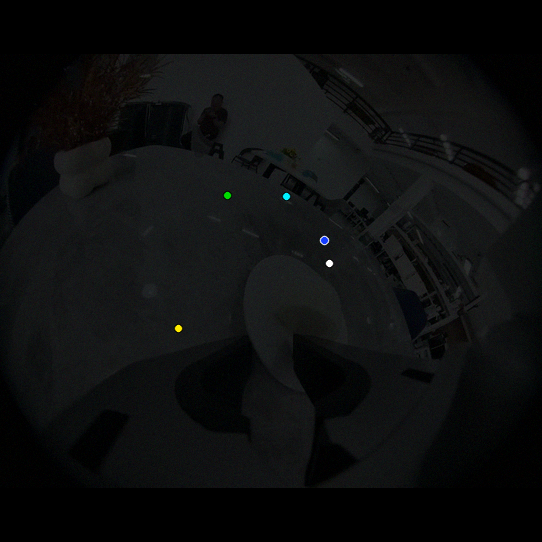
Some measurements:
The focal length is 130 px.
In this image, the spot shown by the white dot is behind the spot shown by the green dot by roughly 0.037 metres.
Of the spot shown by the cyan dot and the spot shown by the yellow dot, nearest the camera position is the spot shown by the yellow dot.
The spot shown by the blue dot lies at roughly 0.308 metres from the camera.
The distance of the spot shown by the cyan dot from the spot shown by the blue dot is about 0.198 metres.
